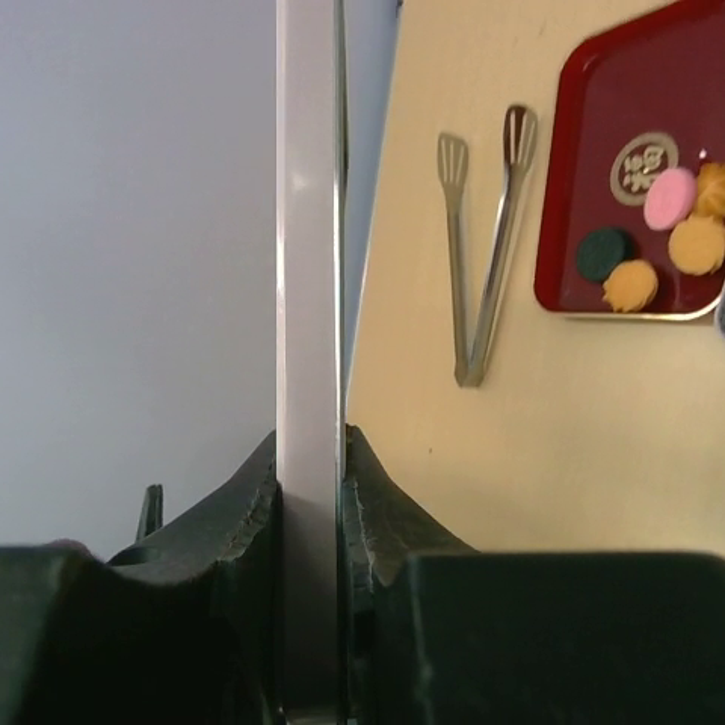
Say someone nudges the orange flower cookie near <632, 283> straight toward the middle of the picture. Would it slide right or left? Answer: left
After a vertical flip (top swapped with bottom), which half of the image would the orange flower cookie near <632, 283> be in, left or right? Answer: right
